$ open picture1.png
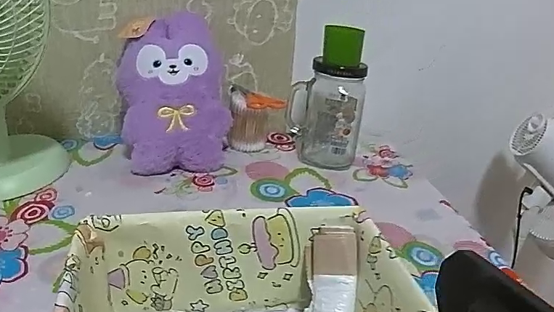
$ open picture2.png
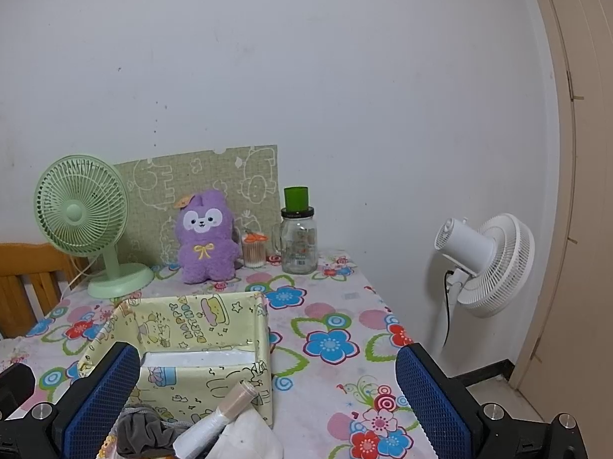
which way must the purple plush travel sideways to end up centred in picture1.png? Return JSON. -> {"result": "right"}
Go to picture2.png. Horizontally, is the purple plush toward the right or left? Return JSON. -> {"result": "left"}
